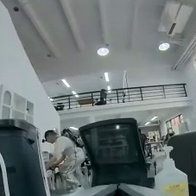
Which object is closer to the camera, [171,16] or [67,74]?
[171,16]

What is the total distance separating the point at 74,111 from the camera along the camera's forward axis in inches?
250.61

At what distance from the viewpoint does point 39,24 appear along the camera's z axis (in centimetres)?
513.3

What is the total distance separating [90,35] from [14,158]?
597.2 cm

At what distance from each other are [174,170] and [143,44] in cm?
647.4

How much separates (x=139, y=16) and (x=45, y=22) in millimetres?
3824

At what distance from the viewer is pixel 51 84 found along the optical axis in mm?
7294

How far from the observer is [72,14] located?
4.844 meters

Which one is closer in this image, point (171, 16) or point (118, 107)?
point (171, 16)

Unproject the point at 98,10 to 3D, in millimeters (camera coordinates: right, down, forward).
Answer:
(-87, -3392, 4705)

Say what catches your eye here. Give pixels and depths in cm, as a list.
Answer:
- yellow soap bottle [170,176]: 29.8 cm

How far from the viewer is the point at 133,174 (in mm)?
792

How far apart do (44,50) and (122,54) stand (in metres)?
3.992

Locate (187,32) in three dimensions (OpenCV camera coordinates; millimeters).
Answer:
(3751, -3060, 4766)

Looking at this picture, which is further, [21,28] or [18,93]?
[21,28]

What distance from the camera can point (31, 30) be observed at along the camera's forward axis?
5.433 meters

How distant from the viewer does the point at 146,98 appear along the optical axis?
246.20 inches

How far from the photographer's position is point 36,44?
20.194ft
